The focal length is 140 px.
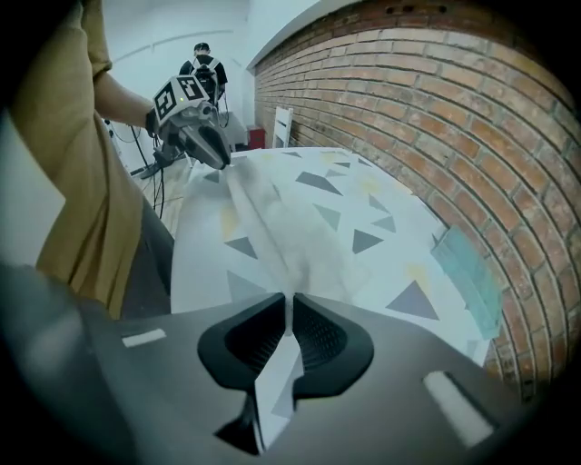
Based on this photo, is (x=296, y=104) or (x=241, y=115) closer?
(x=296, y=104)

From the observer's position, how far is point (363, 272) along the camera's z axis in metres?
0.174

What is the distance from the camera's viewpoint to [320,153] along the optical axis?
45.9 centimetres

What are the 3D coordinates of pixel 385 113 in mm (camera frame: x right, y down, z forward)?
(308, -386, 325)

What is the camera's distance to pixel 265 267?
6.58 inches

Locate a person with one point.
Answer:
(201, 60)

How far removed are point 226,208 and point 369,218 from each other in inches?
10.71

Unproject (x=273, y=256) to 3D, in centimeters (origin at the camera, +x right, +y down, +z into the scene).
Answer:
(-2.7, 4.0, 17.9)

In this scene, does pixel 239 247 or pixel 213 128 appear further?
pixel 213 128

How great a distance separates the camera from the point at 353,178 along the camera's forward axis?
13.94 inches

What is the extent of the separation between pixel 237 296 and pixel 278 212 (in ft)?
0.485

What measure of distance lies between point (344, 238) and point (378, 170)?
1.236ft

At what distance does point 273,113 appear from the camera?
113.1 centimetres

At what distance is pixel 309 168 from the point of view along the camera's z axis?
361 millimetres

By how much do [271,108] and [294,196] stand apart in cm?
149.3

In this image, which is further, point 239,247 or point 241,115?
point 241,115

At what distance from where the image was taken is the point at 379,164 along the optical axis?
0.423m

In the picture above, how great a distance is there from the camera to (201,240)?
0.181m
